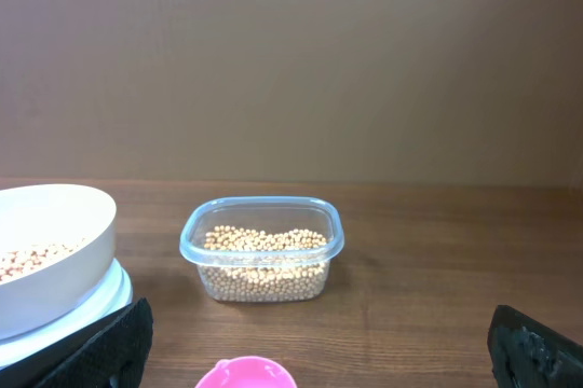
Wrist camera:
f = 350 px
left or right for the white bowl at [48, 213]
left

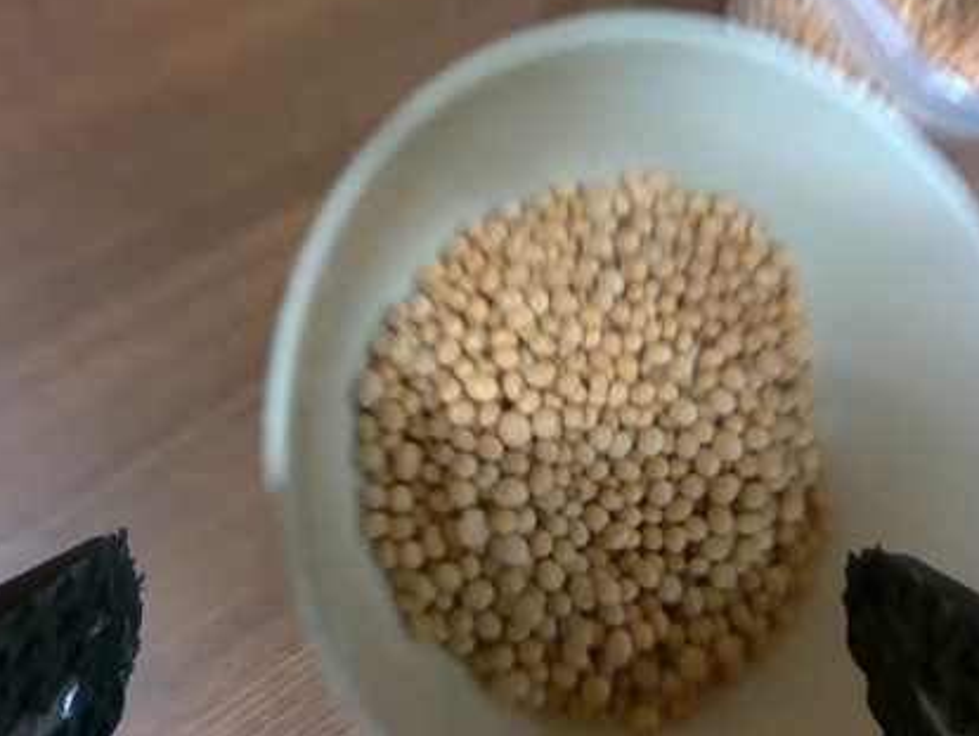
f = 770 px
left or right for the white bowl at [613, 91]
right

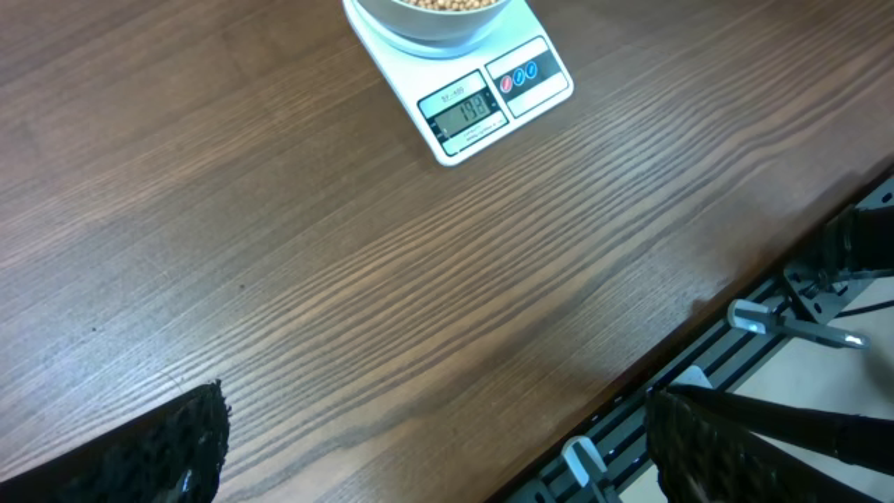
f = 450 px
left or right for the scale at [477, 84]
right

